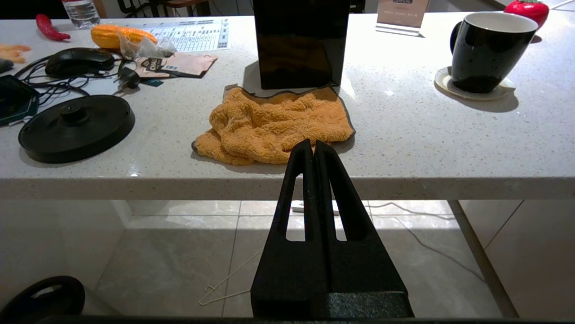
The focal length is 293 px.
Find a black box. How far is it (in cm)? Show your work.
Position in the image: (300, 43)
Edge pixels: (257, 45), (345, 45)
Span in pixels = 345 - 257 = 88 px
Real span ~ 13.2 cm
Depth = focal length * real span / span in pixels = 293 * 13.2 / 88 = 43.9 cm
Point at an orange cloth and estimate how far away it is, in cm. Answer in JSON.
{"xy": [274, 128], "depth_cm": 35.7}
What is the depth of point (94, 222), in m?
1.278
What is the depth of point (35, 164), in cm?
36.4
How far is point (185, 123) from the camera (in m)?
0.419
